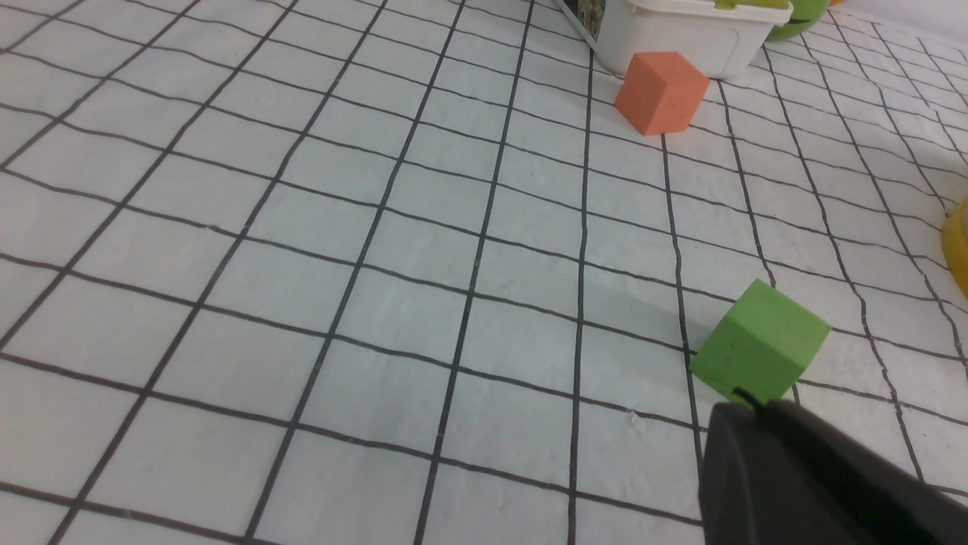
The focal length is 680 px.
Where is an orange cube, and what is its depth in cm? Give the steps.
Location: (661, 93)
Edge pixels: (640, 132), (680, 53)
Size in pixels = sqrt((680 - 640)**2 + (132 - 53)**2) = 89 px
True size ~ 5.2 cm
Depth = focal length * true size / size in pixels = 680 * 5.2 / 89 = 39.7 cm
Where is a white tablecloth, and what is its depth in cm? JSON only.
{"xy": [318, 228], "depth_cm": 28.4}
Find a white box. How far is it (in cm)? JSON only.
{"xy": [674, 35], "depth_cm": 42.6}
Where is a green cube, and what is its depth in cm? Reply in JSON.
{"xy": [759, 353], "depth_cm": 25.3}
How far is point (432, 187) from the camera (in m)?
0.321
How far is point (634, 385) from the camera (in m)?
0.264
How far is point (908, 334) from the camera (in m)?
0.328
